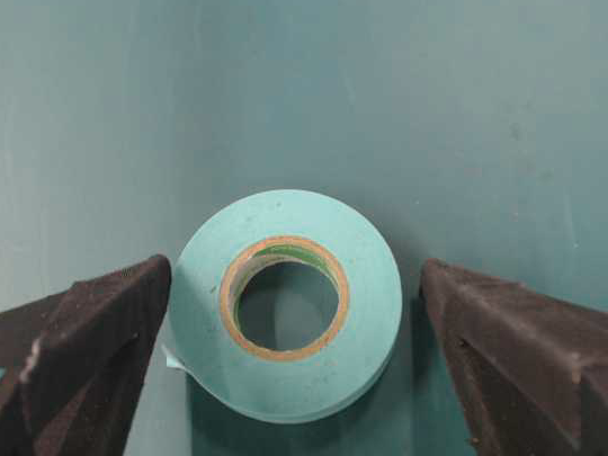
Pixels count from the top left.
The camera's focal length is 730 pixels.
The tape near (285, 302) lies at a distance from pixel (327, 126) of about 4.9 cm.
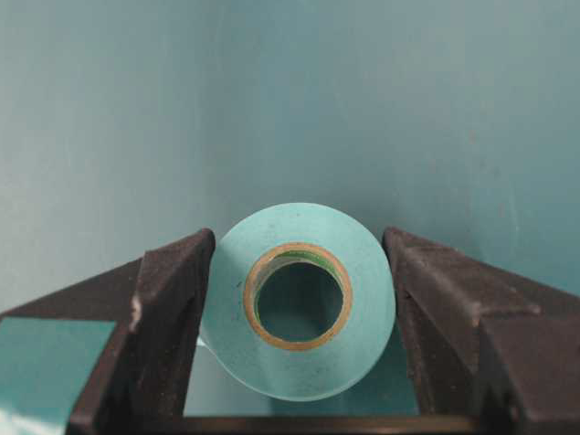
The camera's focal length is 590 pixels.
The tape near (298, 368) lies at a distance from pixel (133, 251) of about 7.1 cm.
